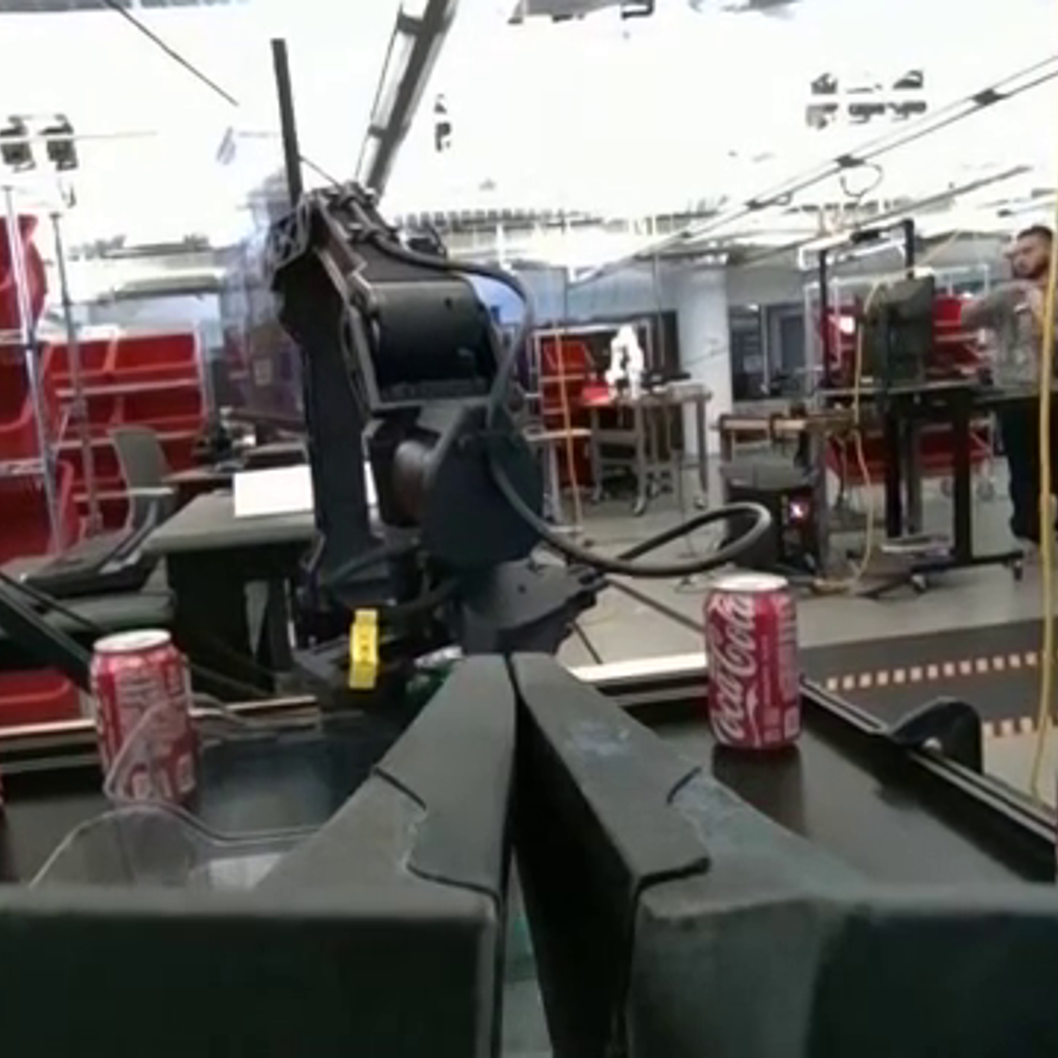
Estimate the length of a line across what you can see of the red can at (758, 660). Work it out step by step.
Real span ≈ 6.3 cm
Opposite edges: (709, 663), (797, 659)
Span in pixels = √((797 − 709)² + (663 − 659)²) = 88 px
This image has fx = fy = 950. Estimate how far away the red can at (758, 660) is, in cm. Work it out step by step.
Depth = focal length × real span ÷ span in pixels = 950 × 6.3 ÷ 88 = 68.0 cm
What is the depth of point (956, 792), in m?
0.587
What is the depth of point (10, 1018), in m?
0.035
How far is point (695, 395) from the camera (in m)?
5.401
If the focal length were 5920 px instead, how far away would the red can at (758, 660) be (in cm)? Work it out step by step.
Depth = focal length × real span ÷ span in pixels = 5920 × 6.3 ÷ 88 = 423.8 cm
